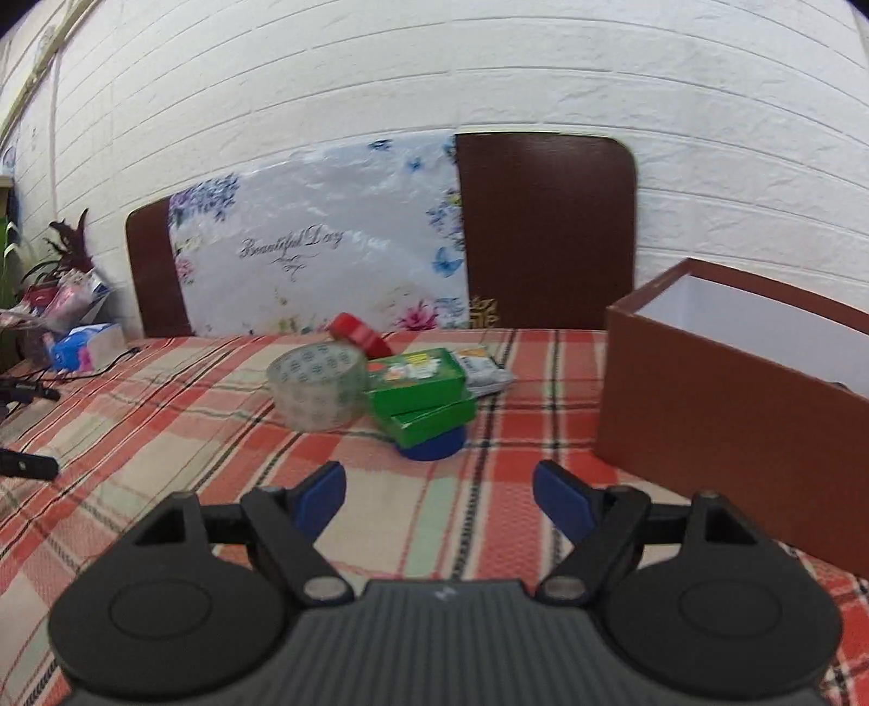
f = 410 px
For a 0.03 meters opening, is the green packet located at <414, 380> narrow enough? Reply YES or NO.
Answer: NO
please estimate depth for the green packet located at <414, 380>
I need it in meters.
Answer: 0.263 meters
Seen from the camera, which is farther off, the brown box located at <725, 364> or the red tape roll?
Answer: the red tape roll
